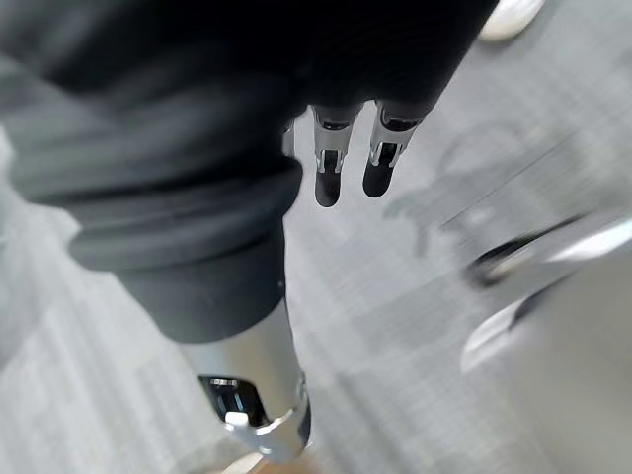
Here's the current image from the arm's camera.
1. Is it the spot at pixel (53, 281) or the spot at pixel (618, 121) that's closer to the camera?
the spot at pixel (618, 121)
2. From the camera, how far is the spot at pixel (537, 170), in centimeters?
44.7 cm
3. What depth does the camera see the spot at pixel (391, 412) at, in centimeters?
52.2 cm
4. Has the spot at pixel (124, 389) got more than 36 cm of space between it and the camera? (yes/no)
yes
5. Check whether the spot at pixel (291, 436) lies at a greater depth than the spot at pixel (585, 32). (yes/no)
no
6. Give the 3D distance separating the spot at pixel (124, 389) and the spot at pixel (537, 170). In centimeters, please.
109.7 cm
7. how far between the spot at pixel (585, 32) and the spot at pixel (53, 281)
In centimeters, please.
147.4 cm
